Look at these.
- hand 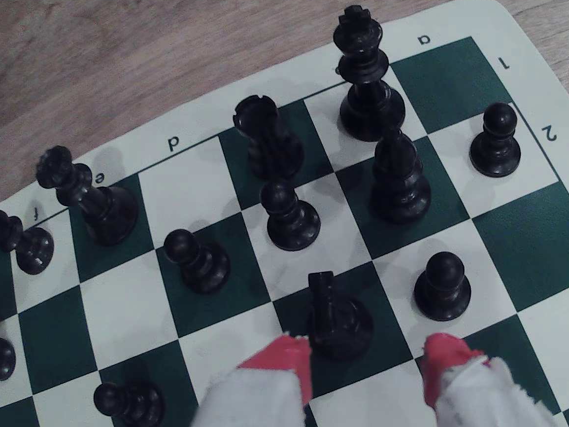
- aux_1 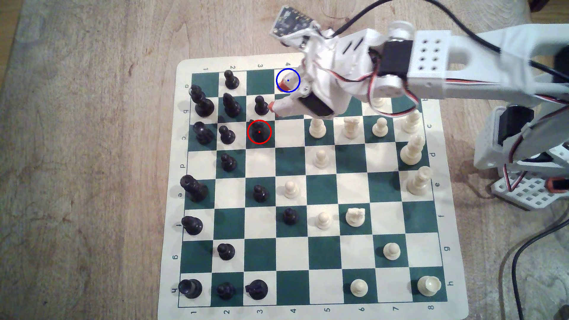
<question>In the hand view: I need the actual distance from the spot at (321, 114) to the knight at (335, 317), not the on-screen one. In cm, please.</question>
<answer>8.9 centimetres</answer>
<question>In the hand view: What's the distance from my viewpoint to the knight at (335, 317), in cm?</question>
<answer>18.2 centimetres</answer>
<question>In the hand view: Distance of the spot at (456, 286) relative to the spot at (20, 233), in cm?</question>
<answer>16.7 centimetres</answer>
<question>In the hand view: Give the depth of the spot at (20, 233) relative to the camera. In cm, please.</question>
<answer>22.2 centimetres</answer>
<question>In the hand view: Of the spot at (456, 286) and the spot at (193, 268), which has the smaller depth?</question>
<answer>the spot at (456, 286)</answer>
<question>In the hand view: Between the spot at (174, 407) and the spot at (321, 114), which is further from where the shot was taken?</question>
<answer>the spot at (321, 114)</answer>
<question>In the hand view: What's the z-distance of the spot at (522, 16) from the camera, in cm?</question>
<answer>23.6 centimetres</answer>
